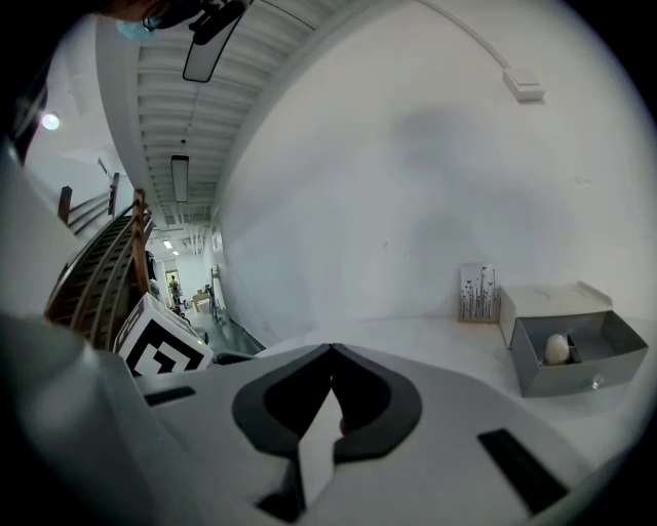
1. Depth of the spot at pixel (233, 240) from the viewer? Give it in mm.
1590
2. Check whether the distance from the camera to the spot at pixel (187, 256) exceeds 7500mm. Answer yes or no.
no
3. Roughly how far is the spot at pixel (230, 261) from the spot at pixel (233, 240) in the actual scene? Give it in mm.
380
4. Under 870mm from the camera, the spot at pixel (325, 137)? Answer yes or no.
yes
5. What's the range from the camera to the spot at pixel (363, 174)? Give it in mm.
460
